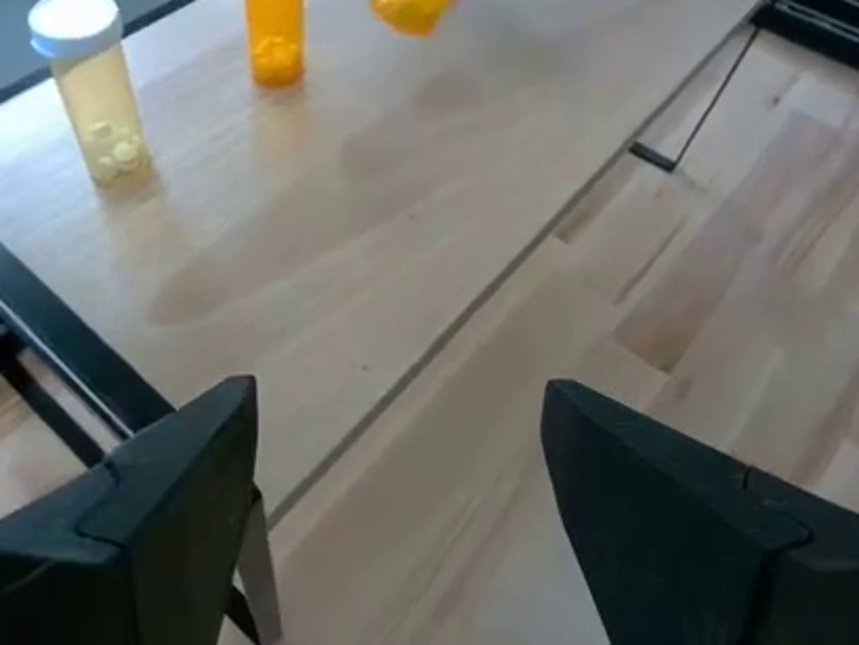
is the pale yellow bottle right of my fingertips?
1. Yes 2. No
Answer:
2. No
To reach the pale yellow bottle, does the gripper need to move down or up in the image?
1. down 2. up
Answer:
2. up
